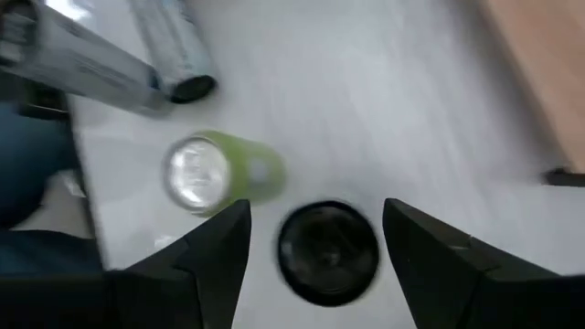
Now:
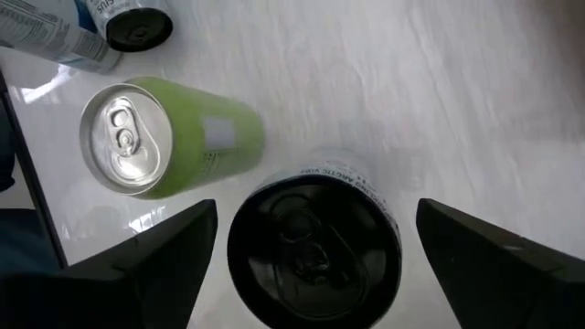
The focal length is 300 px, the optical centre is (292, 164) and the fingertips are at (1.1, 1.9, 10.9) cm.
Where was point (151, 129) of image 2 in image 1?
[214, 167]
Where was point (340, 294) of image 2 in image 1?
[342, 277]
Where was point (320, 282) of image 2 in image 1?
[331, 268]
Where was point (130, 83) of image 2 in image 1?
[202, 135]
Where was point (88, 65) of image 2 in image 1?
[148, 113]
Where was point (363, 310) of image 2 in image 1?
[353, 290]
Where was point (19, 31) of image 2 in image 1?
[110, 91]
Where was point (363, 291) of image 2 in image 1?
[355, 277]
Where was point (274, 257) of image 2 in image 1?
[306, 253]
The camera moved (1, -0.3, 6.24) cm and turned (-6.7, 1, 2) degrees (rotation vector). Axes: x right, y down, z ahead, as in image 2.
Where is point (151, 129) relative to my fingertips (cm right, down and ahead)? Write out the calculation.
In image 1: (214, 167)
Lens distortion: small
With the camera's turn undone = (214, 167) rotated by (6.7, -1, -2) degrees = (207, 135)
Parallax in x = 207 - 151 = 56 px
Pixels from centre = 207 - 292 = -85 px
Depth = (focal length · move right - pixels from centre · move ahead) / parallax = (300 · 1 - (-85) · 6.24) / 56 = (300 - (-530.4)) / 56 = 830.4 / 56 = 14.8 cm
Right of the camera = (x - centre x) · depth / focal length = (151 - 292) · 14.8 / 300 = -7.0 cm
Down from the camera = (y - centre y) · depth / focal length = (129 - 164) · 14.8 / 300 = -1.7 cm
Offset = (right, down, depth) - fingertips = (-7.0, -1.7, 14.8) - (1.1, 1.9, 10.9) = (-8.1, -3.6, 3.9) cm
Would closing now pinch that exact spot? no
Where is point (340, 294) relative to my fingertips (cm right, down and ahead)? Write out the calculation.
In image 1: (342, 277)
Lens distortion: small
With the camera's turn undone = (342, 277) rotated by (6.7, -1, -2) degrees = (338, 237)
Parallax in y = 237 - 294 = -57 px
Pixels from centre = 237 - 164 = 73 px
Depth = (focal length · move down - pixels from centre · move ahead) / parallax = (300 · (-0.3) - 73 · 6.24) / (-57) = (-90 - 455.52) / (-57) = -545.52 / (-57) = 9.6 cm
Right of the camera = (x - centre x) · depth / focal length = (340 - 292) · 9.6 / 300 = 1.5 cm
Down from the camera = (y - centre y) · depth / focal length = (294 - 164) · 9.6 / 300 = 4.2 cm
Offset = (right, down, depth) - fingertips = (1.5, 4.2, 9.6) - (1.1, 1.9, 10.9) = (0.4, 2.3, -1.3) cm
Would closing now pinch that exact spot? maybe
